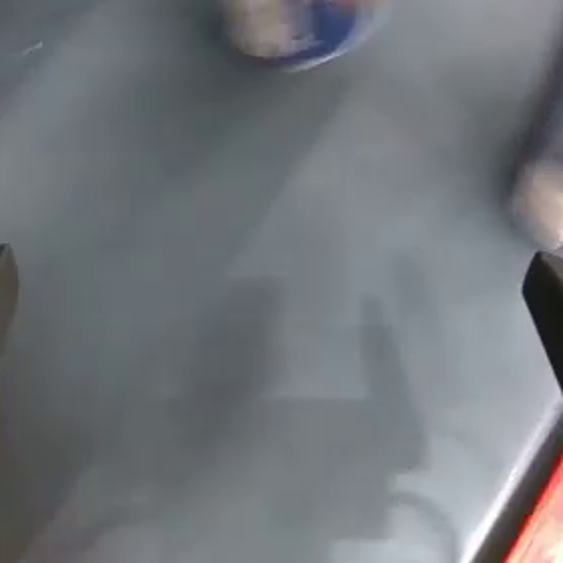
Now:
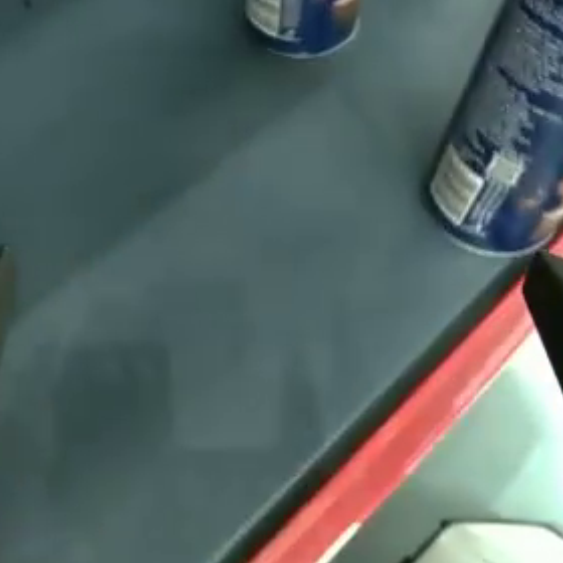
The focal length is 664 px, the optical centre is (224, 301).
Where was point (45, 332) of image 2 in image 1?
[114, 487]
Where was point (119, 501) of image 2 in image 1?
out of view
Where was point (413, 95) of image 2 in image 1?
[469, 81]
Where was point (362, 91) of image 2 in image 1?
[405, 93]
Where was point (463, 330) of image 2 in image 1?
out of view
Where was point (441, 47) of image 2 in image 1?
[490, 6]
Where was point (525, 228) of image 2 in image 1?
out of view
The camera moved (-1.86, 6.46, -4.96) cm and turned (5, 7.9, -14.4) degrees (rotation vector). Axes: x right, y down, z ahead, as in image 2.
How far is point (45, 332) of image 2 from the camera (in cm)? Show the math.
Same point in image 1: (114, 487)
Lens distortion: small
Without the rotation = (114, 487) rotated by (-5, -7.9, 14.4) degrees = (-40, 511)
Disparity in y = 511 − 332 = 179 px
Pixels from centre = 511 − 301 = 210 px
Depth = (focal length × move down − pixels from centre × move ahead) / disparity = (664 × 6.46 − 210 × (-4.96)) / 179 = (4289.44 − (-1041.6)) / 179 = 5331.04 / 179 = 29.8 cm
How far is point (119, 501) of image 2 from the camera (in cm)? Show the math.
Same point in image 1: out of view, so can't triangulate
Depth ≈ 26.5 cm
